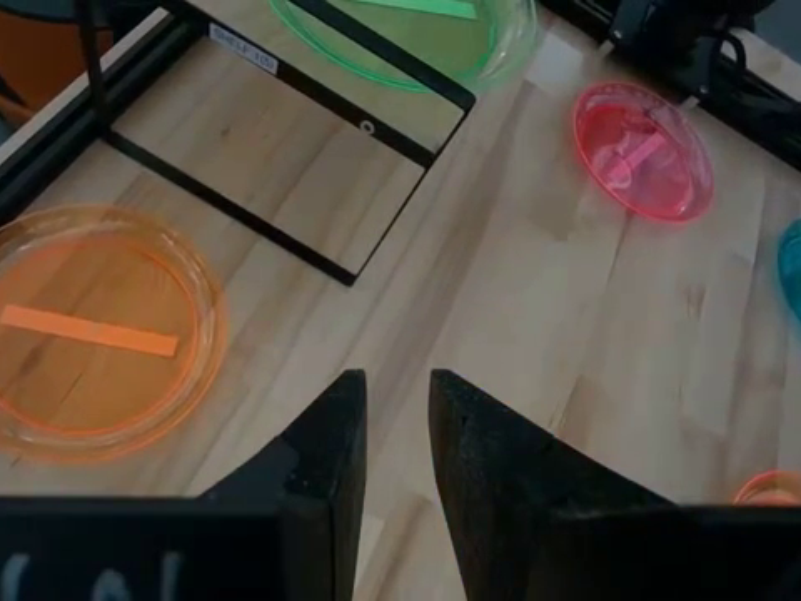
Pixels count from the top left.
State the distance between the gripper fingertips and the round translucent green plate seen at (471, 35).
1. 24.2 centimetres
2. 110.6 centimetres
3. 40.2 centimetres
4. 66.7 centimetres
1
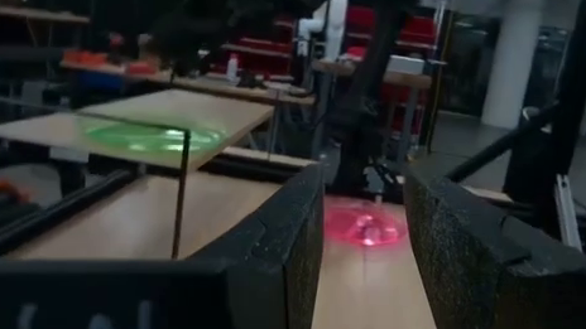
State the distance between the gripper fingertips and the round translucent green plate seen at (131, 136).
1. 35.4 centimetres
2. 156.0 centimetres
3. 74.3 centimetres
1
